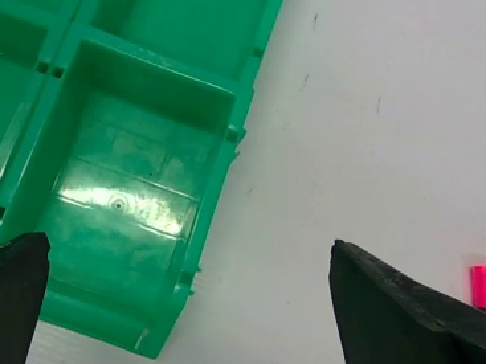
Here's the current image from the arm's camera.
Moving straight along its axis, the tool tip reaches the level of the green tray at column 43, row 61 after 17 cm.
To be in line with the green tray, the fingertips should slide 9 cm to the left.
